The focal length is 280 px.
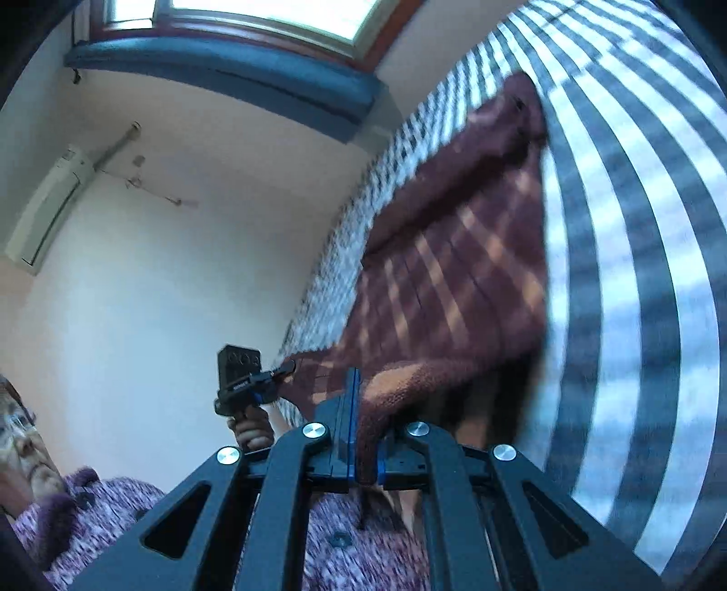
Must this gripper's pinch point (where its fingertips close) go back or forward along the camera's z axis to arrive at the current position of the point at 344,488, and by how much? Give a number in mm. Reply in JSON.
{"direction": "back", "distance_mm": 63}

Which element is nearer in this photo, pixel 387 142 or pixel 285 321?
pixel 387 142

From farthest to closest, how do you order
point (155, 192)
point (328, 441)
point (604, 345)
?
1. point (155, 192)
2. point (604, 345)
3. point (328, 441)

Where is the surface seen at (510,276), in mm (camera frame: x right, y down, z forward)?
(100, -18, 175)

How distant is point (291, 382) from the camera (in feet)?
1.179

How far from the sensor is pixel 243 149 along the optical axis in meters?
1.196

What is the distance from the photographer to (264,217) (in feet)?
4.569

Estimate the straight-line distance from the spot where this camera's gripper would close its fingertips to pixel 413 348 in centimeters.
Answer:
12.9

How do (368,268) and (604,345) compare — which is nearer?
(604,345)

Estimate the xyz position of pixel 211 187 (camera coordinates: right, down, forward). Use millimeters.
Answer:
(-879, -640, 1288)

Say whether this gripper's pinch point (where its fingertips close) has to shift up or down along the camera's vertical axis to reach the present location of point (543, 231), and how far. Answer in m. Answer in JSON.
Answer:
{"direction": "up", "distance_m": 0.087}

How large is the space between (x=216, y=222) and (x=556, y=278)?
5.009ft

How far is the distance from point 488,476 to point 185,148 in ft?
5.846

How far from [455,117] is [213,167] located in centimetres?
142.3

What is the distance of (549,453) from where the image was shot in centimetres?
10.8

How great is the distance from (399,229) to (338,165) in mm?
1000

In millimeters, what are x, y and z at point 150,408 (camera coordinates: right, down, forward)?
(-1011, 495, 925)

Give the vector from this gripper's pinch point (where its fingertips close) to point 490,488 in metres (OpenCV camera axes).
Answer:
(0.033, 0.016, -0.070)

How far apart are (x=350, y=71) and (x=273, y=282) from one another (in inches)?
40.50

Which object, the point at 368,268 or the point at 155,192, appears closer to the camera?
the point at 368,268

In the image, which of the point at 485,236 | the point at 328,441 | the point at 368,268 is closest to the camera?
the point at 328,441

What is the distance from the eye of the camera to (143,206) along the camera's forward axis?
43.91 inches

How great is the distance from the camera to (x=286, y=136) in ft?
3.590

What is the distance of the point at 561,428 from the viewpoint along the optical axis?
10.9 cm

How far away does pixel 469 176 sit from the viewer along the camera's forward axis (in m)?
0.276

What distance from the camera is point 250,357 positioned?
457 mm

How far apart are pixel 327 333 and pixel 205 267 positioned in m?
0.977
